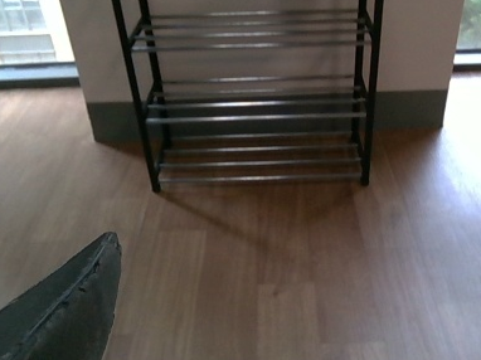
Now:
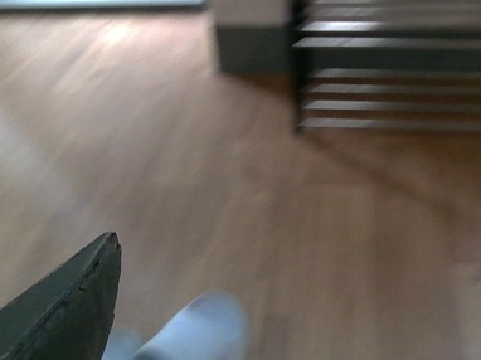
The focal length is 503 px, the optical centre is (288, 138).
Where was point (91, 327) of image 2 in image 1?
on the gripper
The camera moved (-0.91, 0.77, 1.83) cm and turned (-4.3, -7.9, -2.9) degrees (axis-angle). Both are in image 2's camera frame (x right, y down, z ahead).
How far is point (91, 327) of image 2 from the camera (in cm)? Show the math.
Same point in image 1: it moves with the camera, so can't triangulate
Estimated depth ~ 8.5 cm
